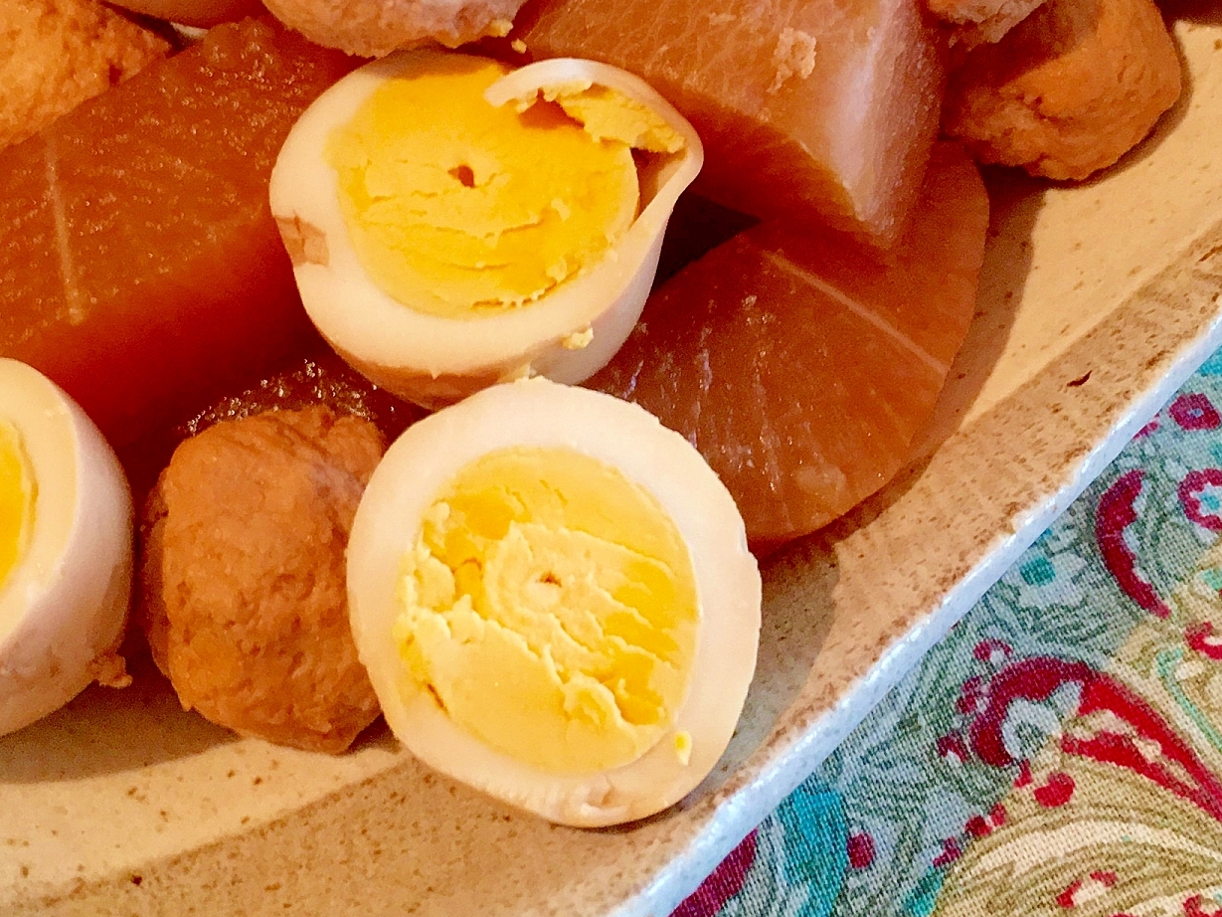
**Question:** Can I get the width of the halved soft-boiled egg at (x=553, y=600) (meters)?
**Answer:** approx. 0.043 m

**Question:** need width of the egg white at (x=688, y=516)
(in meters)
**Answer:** approx. 0.044 m

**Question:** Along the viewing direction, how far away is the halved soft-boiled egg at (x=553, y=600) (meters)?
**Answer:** approx. 0.175 m

